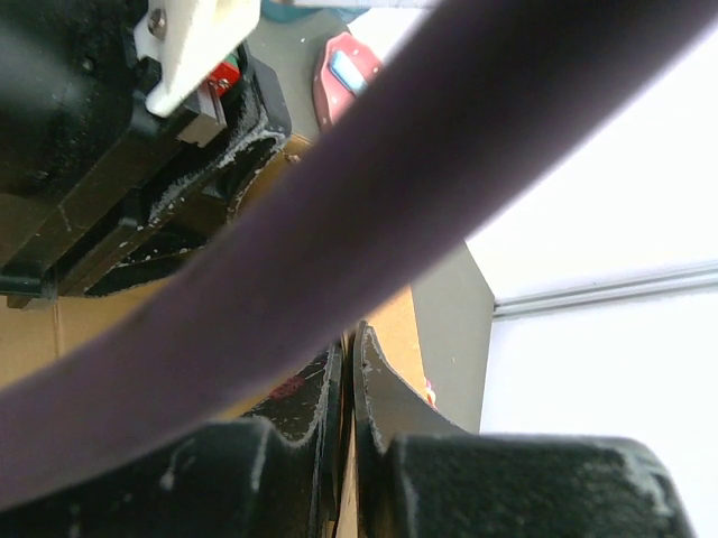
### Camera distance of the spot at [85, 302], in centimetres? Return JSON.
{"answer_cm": 24.2}

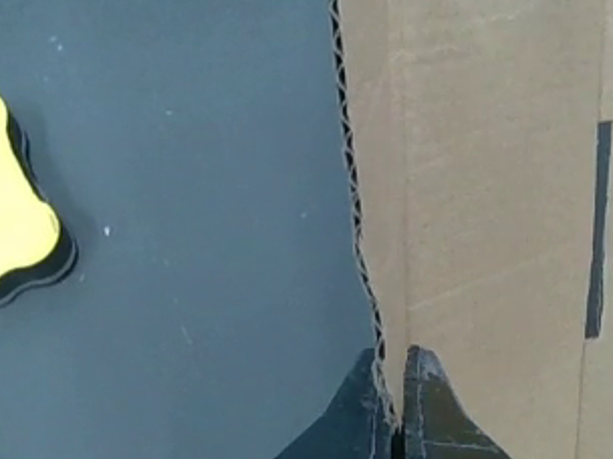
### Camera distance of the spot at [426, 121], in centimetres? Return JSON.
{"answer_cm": 16.0}

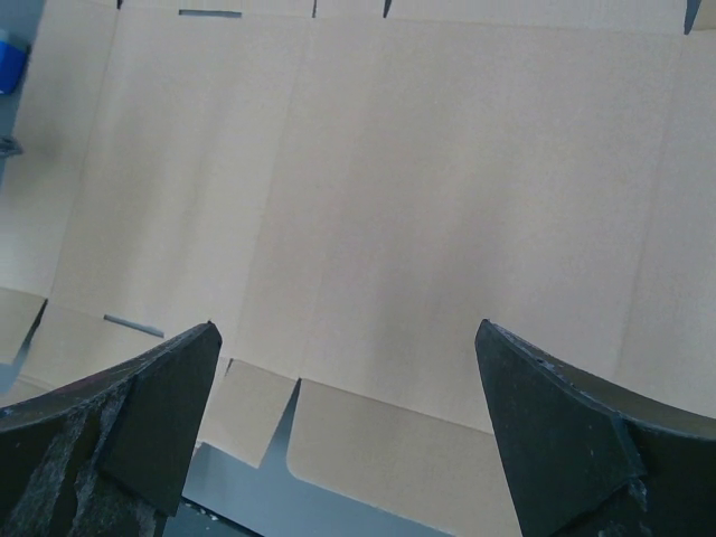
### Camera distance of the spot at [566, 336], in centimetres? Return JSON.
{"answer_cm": 26.0}

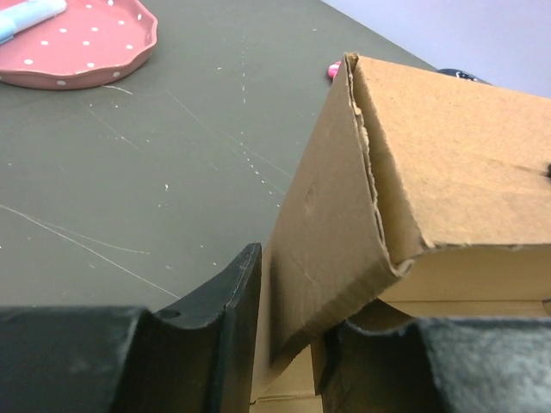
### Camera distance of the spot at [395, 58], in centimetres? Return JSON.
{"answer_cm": 52.0}

